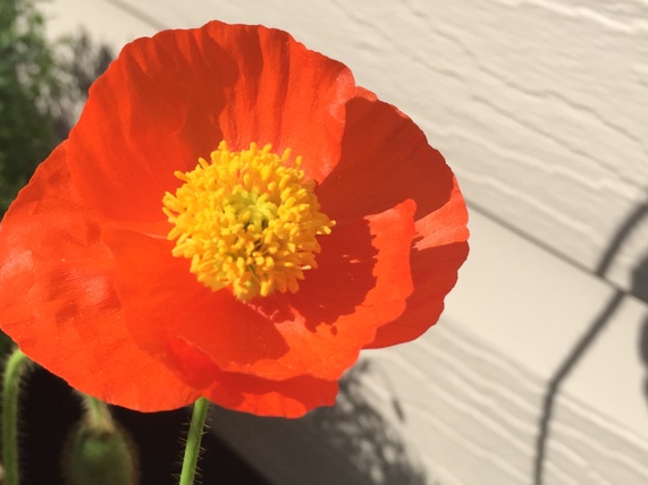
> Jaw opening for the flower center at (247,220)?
0.9 inches
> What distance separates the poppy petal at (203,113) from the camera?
9.6 inches
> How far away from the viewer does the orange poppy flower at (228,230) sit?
9.2 inches
